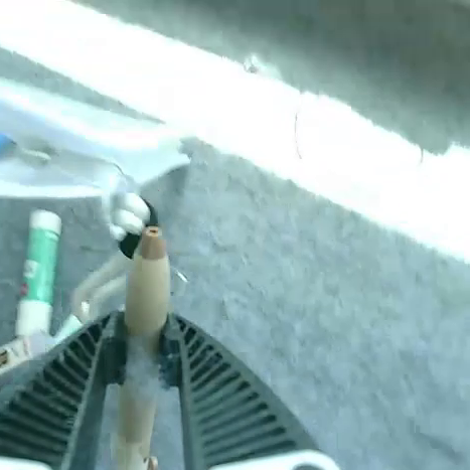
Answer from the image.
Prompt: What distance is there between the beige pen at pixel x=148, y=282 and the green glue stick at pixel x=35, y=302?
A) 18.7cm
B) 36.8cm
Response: A) 18.7cm

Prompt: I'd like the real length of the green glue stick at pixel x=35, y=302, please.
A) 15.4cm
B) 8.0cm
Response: B) 8.0cm

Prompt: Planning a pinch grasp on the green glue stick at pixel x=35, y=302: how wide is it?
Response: 1.9cm

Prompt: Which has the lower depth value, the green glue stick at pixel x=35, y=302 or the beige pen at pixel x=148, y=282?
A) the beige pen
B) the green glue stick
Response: A) the beige pen

